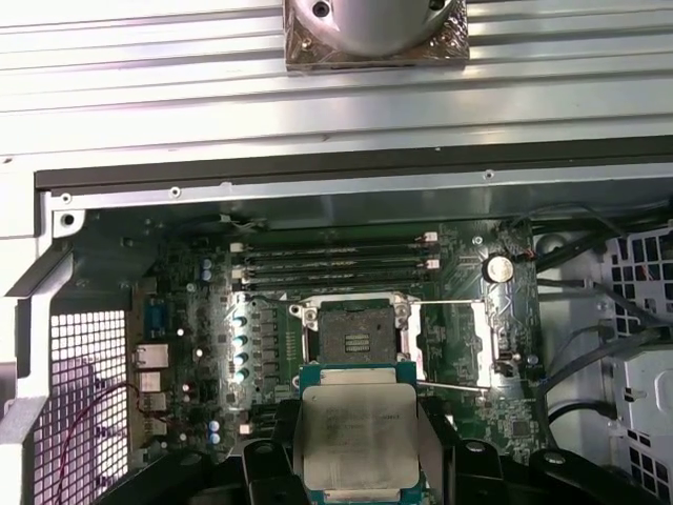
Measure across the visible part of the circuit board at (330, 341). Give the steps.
Physical span ≈ 30.0 cm
Opposite edges: (144, 341), (539, 341)
Span in the image = 539 - 144 = 395 px
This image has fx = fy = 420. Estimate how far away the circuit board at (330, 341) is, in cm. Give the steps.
Depth = focal length · physical span / span in the image = 420 · 30.0 / 395 = 31.9 cm
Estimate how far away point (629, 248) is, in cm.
30.6
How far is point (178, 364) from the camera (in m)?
0.322
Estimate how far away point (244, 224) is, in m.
0.312
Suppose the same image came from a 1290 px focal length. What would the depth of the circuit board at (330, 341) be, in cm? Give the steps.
Depth = focal length · physical span / span in the image = 1290 · 30.0 / 395 = 98.0 cm
